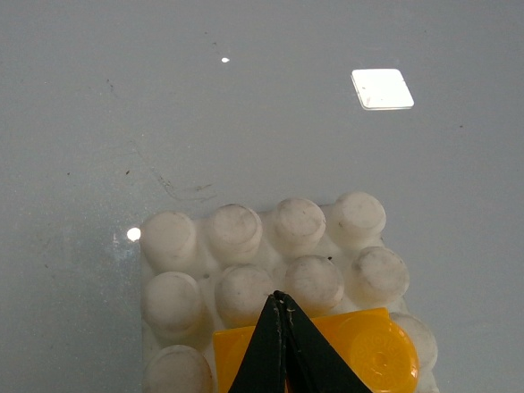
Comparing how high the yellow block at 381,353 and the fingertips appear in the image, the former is lower.
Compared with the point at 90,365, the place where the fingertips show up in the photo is higher.
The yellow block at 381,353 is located 0.034 metres from the end effector's fingertips.
